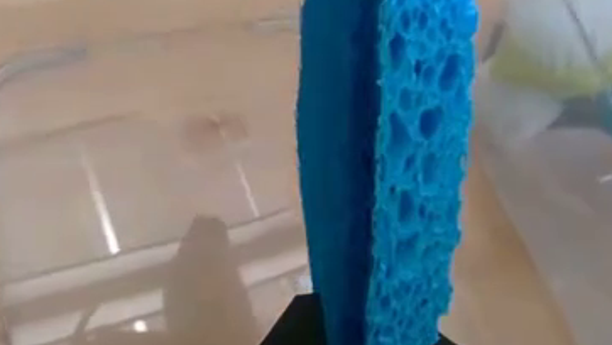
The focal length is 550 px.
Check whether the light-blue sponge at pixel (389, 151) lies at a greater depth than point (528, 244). No
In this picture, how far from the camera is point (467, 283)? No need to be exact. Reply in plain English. The range from the camera to point (467, 283) is 21 centimeters.
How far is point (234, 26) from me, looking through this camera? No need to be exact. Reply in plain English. The distance from the camera to point (234, 26) is 22 centimeters.
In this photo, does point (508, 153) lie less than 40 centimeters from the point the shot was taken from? Yes
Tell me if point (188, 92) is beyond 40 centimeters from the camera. No
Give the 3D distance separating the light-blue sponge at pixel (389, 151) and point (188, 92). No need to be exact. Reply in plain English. The actual distance between the light-blue sponge at pixel (389, 151) and point (188, 92) is close to 14 centimeters.
